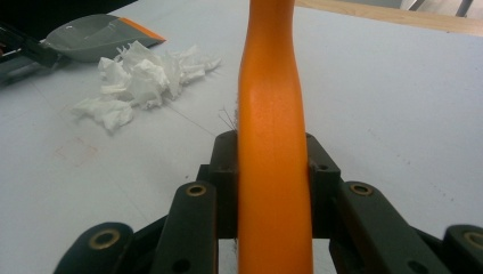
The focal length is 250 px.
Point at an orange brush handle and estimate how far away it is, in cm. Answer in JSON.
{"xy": [273, 196], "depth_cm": 7.3}
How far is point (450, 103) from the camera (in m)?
0.23
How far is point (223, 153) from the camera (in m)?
0.09
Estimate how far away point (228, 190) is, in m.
0.08
